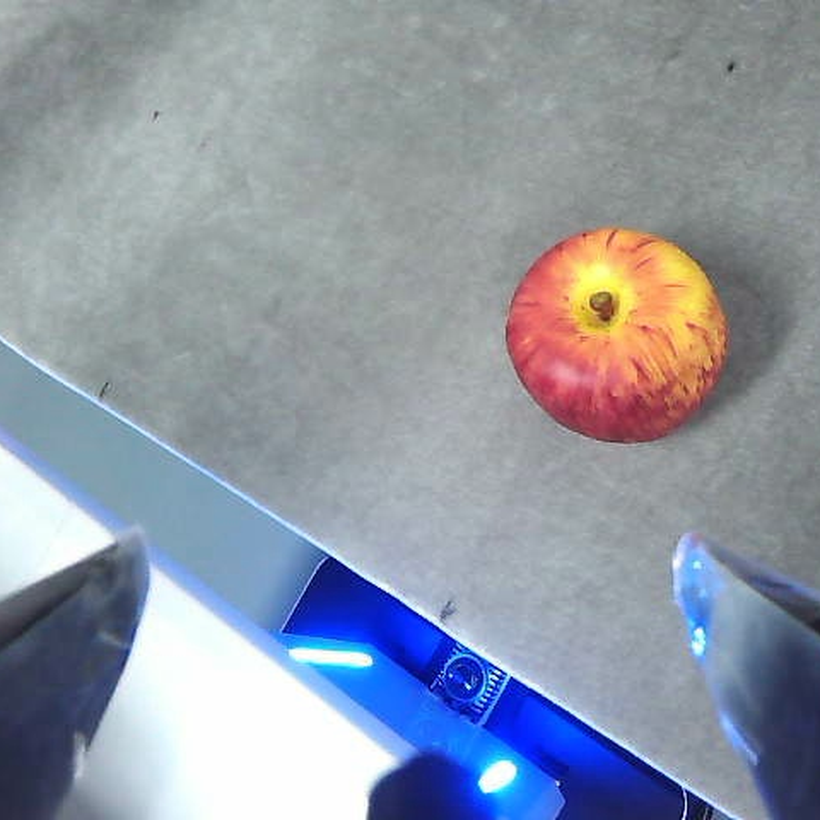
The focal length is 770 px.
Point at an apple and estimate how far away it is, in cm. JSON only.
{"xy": [615, 316], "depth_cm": 25.1}
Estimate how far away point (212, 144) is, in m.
0.419
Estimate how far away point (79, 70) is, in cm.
47.7
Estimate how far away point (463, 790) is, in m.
0.350
